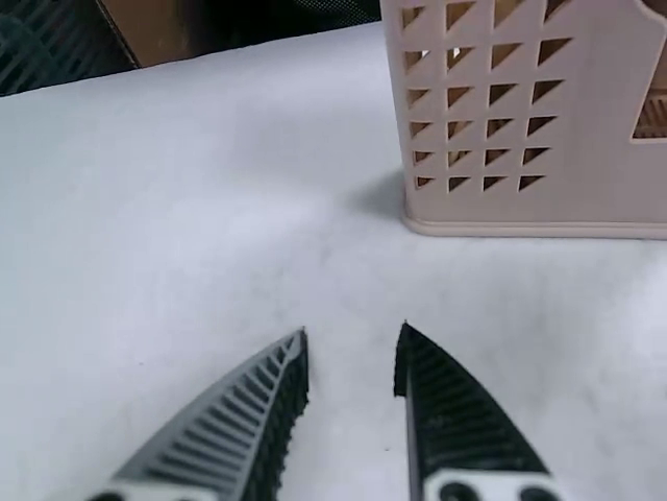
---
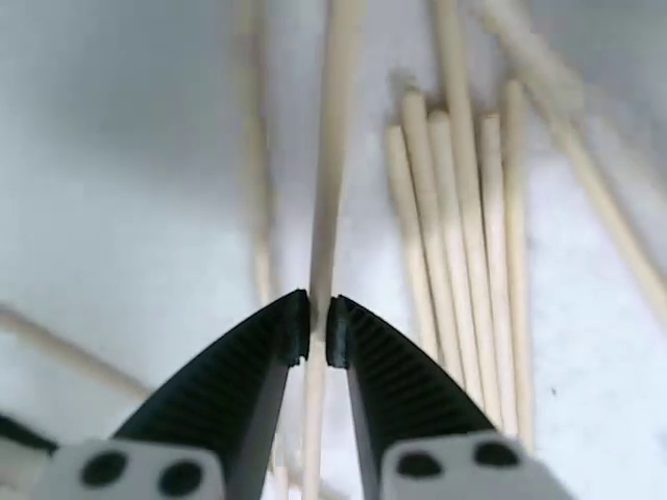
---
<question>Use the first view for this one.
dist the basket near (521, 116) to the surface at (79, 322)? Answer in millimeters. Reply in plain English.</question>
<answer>Measured point to point, the basket near (521, 116) and the surface at (79, 322) are 209 millimeters apart.</answer>
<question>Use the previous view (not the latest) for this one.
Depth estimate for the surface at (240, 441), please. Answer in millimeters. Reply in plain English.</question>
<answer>The distance between the lens and the surface at (240, 441) is 93 millimeters.</answer>
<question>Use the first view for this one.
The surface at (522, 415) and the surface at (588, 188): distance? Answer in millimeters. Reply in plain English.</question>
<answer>The vector from the surface at (522, 415) to the surface at (588, 188) has a length of 87 millimeters.</answer>
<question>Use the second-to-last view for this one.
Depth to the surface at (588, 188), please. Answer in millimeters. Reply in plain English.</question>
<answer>The surface at (588, 188) is at a depth of 179 millimeters.</answer>
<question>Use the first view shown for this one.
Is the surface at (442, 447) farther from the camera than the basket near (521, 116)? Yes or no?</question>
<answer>no</answer>
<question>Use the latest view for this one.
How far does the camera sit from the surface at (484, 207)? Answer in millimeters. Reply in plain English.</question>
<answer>The image puts the surface at (484, 207) at a depth of 143 millimeters.</answer>
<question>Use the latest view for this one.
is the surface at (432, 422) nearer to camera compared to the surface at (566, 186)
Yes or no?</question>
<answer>yes</answer>
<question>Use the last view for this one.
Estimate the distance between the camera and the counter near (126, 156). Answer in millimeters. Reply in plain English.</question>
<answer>From the lens, the counter near (126, 156) is about 136 millimeters away.</answer>
